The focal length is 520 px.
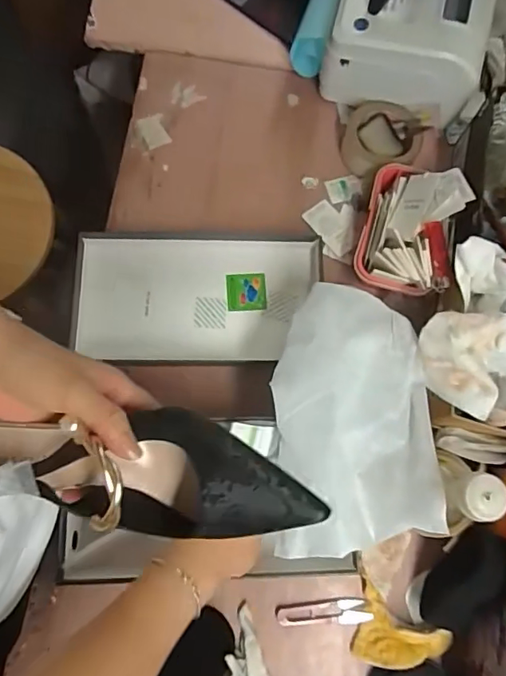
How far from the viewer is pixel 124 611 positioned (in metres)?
0.37

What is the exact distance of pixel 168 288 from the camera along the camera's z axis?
2.136ft

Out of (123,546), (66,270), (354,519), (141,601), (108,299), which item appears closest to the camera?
(141,601)

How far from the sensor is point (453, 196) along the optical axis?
0.59 metres

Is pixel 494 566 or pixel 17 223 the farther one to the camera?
pixel 17 223

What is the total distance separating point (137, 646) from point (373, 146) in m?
0.62

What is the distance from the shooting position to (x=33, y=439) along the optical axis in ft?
1.14

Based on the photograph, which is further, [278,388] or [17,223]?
[17,223]

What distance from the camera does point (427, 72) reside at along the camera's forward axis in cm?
62.3

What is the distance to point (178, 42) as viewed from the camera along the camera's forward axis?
28.92 inches

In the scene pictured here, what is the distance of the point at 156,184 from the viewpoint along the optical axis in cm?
68.9

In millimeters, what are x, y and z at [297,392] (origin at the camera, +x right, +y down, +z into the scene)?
(43, 53, 498)

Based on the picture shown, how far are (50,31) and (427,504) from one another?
5.122 feet

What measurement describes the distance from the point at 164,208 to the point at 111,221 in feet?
0.24

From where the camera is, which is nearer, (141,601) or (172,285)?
(141,601)

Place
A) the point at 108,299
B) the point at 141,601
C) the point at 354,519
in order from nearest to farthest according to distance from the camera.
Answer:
the point at 141,601 → the point at 354,519 → the point at 108,299

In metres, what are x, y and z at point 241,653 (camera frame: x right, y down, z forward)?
(-0.012, 0.336, 0.551)

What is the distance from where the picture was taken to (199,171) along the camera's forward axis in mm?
697

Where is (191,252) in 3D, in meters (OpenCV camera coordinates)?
(-0.079, -0.108, 0.658)

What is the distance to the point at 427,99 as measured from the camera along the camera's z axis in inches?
26.02

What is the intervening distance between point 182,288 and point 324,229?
203mm

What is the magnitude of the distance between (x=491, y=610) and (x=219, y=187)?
0.58 meters

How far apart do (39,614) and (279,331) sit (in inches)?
16.48
